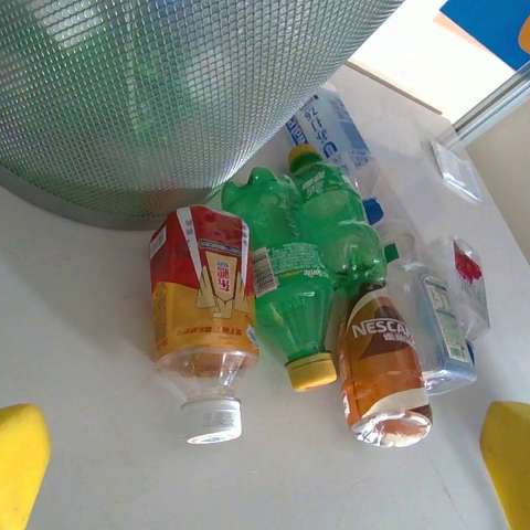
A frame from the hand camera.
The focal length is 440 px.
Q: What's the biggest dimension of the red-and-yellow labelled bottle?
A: Probably 0.135 m.
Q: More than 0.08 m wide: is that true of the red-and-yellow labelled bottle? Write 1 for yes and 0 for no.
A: 0
